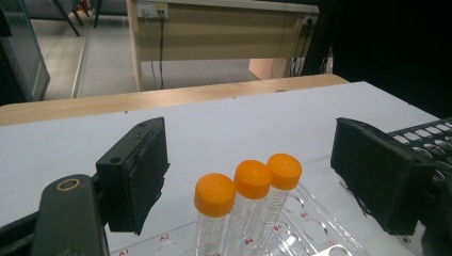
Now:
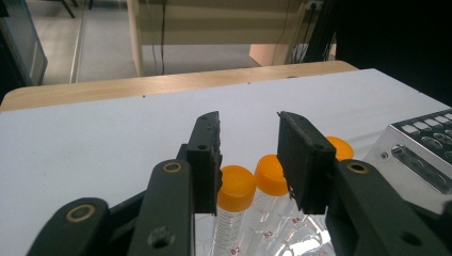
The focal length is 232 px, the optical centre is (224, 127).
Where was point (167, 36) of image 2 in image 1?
[166, 52]
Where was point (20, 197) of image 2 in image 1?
out of view
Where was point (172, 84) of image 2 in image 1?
[158, 100]
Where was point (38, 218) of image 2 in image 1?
out of view
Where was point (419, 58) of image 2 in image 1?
[414, 70]
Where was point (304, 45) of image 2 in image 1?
[302, 59]
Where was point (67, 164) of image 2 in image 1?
[38, 181]
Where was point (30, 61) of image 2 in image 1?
[32, 78]
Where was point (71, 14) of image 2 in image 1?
[77, 32]
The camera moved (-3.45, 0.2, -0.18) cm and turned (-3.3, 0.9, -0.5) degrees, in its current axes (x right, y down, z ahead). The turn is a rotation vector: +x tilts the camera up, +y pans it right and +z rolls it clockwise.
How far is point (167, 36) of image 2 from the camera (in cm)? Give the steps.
Match in image 1: (166, 52)
Lens distortion: small
Without the rotation = (166, 52) rotated by (3.3, -0.9, 0.5) degrees = (162, 36)
Disparity in x = 162 − 167 = -5 px, too small to triangulate
Depth ≈ 145.4 cm
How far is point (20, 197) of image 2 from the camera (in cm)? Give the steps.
Match in image 1: out of view, so can't triangulate
Depth ≈ 21.3 cm
